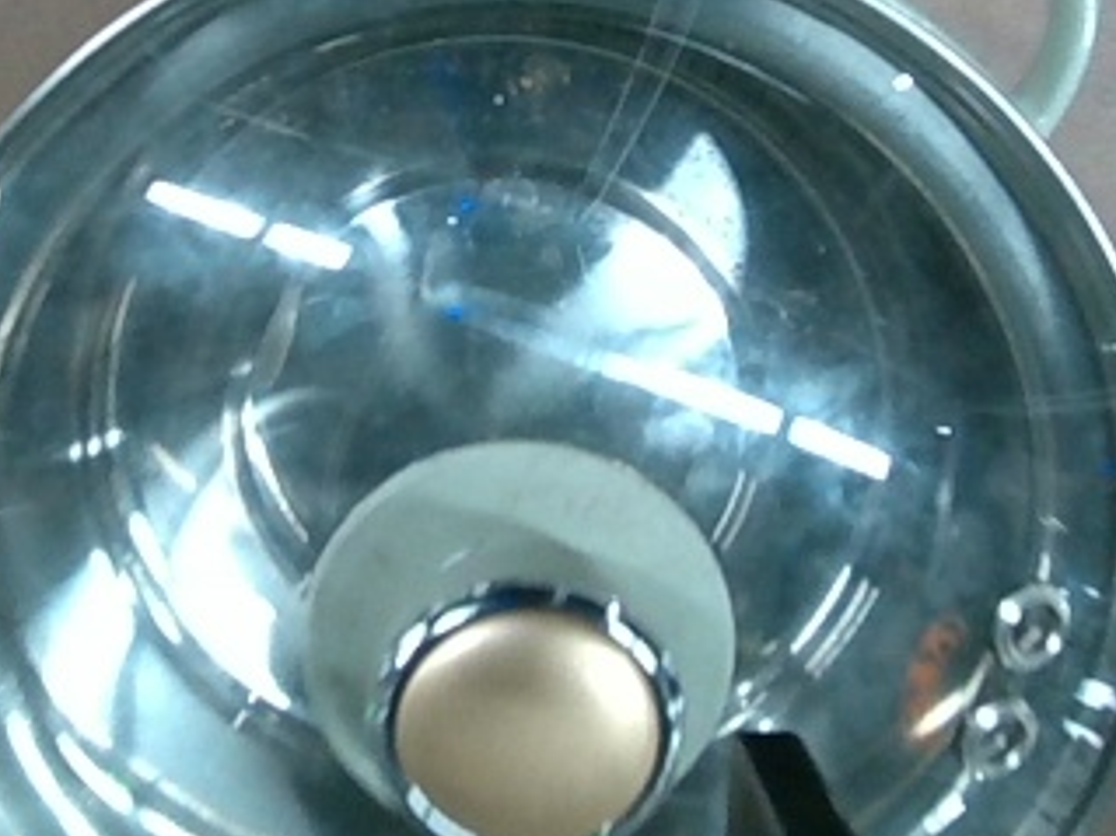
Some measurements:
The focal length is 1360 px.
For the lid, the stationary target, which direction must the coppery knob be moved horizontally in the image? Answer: Left.
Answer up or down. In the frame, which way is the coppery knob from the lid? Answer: Down.
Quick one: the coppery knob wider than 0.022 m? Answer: Yes.
